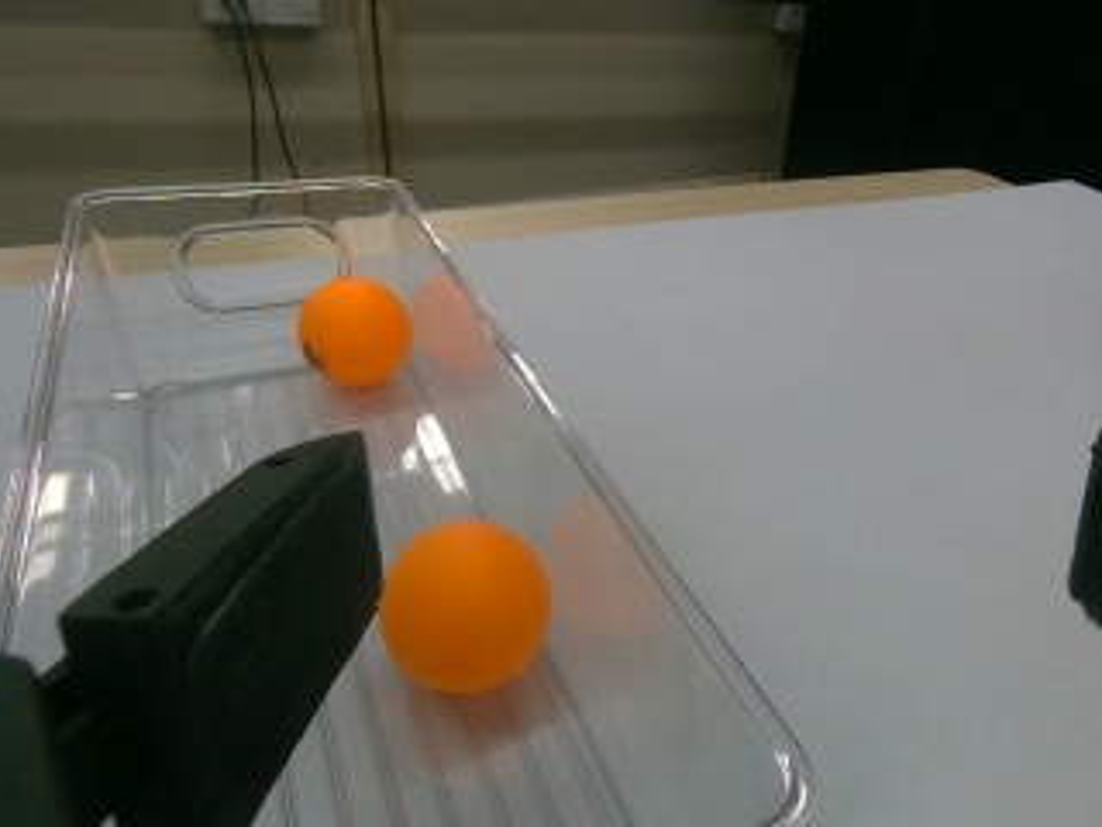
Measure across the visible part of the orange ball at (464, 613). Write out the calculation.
Actual size ~ 3.9 cm
Edges: (464, 522), (464, 690)
Size in the image = 690 - 522 = 168 px
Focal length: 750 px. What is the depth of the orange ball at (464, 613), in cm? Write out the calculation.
Distance = focal length * actual size / size in the image = 750 * 3.9 / 168 = 17.4 cm
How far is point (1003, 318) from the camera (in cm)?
40.4
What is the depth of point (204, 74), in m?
1.228
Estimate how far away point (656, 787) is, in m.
0.174
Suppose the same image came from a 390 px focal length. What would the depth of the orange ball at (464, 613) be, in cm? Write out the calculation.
Distance = focal length * actual size / size in the image = 390 * 3.9 / 168 = 9.1 cm
